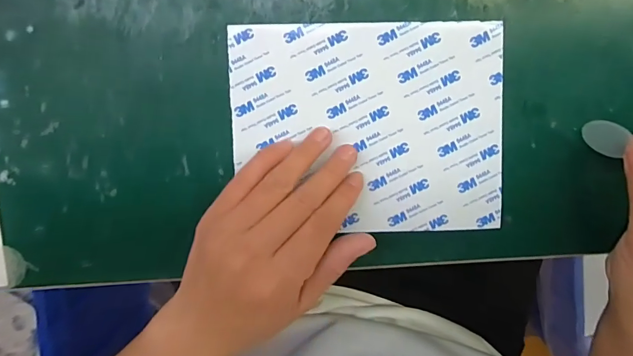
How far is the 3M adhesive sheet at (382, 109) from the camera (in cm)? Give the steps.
Endpoints: (231, 122), (503, 122)
True size ≈ 17.6 cm
Size in the image = 503 - 231 = 272 px
Focal length ≈ 390 px
Depth = focal length × true size / size in the image = 390 × 17.6 / 272 = 25.2 cm
